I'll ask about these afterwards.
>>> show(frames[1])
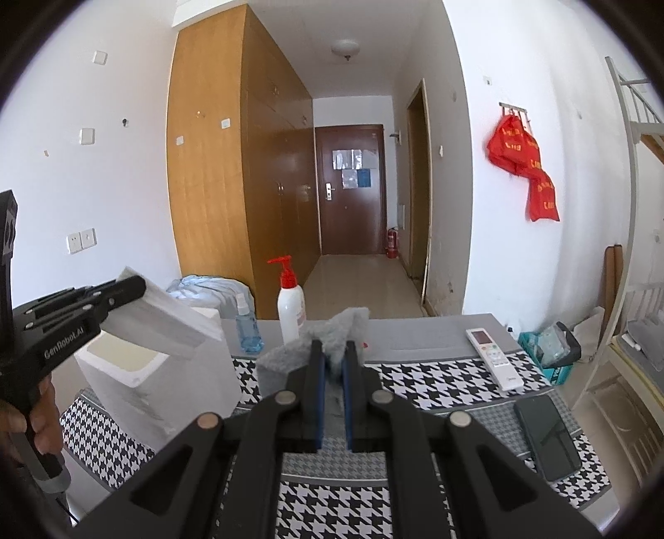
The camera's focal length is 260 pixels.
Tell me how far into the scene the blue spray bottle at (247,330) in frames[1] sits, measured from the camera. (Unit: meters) about 0.48 metres
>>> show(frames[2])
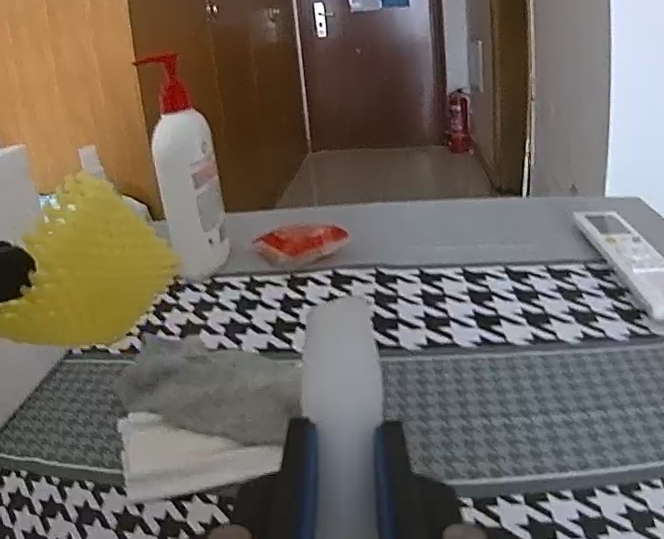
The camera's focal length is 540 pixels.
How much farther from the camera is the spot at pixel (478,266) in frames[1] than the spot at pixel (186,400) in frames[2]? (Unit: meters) 0.96 metres
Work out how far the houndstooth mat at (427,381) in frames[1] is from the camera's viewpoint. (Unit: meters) about 0.39 metres
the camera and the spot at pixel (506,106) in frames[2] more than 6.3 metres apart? no
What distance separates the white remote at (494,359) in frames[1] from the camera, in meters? about 0.38 metres
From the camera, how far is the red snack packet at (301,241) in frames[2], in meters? about 0.46 metres
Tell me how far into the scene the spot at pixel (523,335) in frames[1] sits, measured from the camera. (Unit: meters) about 1.35 metres
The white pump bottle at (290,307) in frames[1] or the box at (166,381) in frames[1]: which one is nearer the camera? the box
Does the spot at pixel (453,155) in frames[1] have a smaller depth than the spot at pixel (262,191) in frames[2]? yes
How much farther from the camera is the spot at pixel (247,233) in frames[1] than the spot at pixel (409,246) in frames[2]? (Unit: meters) 0.96 metres
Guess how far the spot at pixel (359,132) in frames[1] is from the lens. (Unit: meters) about 3.33 metres
